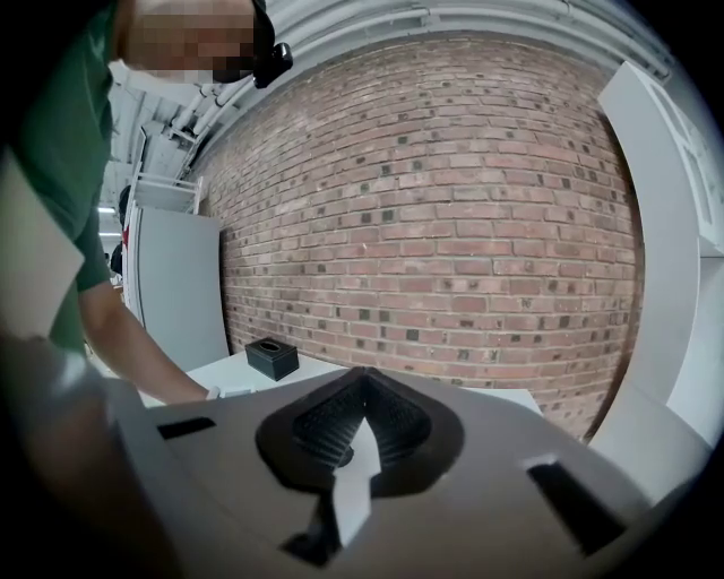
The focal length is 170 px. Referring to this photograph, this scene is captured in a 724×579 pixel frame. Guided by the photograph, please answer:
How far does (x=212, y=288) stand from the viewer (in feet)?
2.911

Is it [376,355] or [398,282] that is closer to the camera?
[398,282]

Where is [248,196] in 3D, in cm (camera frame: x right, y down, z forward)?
(-69.6, -54.5, 85.5)

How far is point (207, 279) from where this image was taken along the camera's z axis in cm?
85.8

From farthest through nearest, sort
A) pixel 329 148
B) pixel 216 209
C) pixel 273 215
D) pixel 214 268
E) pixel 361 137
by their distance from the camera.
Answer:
pixel 216 209 > pixel 214 268 > pixel 273 215 > pixel 329 148 > pixel 361 137

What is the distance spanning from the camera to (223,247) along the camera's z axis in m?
1.002

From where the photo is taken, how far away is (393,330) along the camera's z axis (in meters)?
0.593

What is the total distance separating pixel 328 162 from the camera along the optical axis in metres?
0.629

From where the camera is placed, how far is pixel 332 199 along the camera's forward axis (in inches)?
25.11

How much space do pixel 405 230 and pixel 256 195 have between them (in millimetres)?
873

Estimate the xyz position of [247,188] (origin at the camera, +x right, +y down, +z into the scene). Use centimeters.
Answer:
(-71.8, -60.6, 85.7)

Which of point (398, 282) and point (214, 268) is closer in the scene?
point (398, 282)

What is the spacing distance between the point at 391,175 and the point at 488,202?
335 millimetres

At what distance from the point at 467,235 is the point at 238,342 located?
56.49 inches

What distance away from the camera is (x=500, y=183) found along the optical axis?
408mm

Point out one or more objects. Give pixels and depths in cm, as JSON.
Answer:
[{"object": "black box", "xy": [272, 356], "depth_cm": 54.6}]

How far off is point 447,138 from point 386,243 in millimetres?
445

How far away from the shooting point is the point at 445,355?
1.735ft
